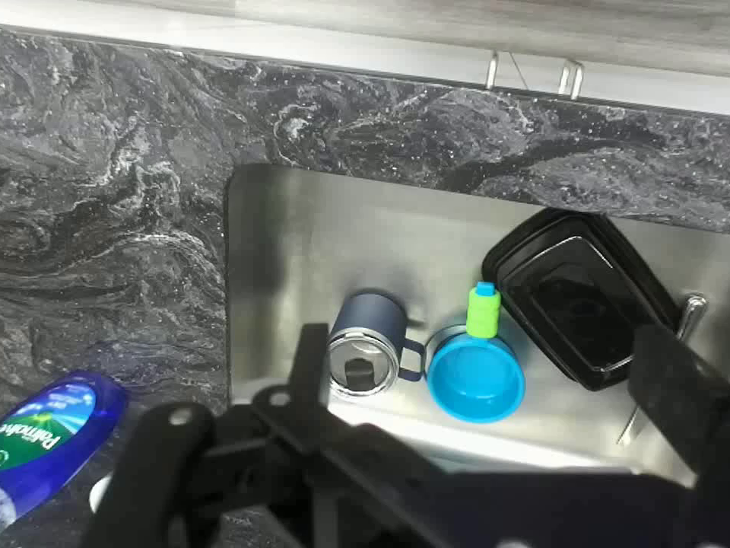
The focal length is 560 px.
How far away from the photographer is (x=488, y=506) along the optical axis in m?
0.076

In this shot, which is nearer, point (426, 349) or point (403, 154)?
point (403, 154)

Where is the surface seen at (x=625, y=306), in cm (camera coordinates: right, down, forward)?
(27.9, 3.5, 59.0)

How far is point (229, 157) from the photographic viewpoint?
20.05 inches

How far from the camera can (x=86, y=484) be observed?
72.5cm

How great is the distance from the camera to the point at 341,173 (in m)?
0.499

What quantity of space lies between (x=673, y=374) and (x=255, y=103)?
1.389 feet

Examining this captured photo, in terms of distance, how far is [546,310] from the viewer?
0.611 m

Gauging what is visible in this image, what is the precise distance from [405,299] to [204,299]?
0.807 ft

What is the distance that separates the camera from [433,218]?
2.106 ft

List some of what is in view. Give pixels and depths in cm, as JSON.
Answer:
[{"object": "cup", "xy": [375, 314], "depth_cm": 64.7}, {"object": "sink", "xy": [388, 220], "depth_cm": 65.5}, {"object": "counter", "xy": [122, 152], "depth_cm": 52.7}, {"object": "lid", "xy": [360, 366], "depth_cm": 62.7}]

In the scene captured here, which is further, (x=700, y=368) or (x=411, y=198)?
(x=411, y=198)

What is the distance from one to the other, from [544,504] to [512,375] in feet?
2.047

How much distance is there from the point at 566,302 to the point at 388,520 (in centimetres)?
56.5

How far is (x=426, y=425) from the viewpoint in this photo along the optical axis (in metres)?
0.773

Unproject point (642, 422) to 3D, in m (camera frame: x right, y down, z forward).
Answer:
(0.356, 0.191, 0.703)

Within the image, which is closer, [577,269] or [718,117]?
[718,117]

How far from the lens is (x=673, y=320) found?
2.024 feet
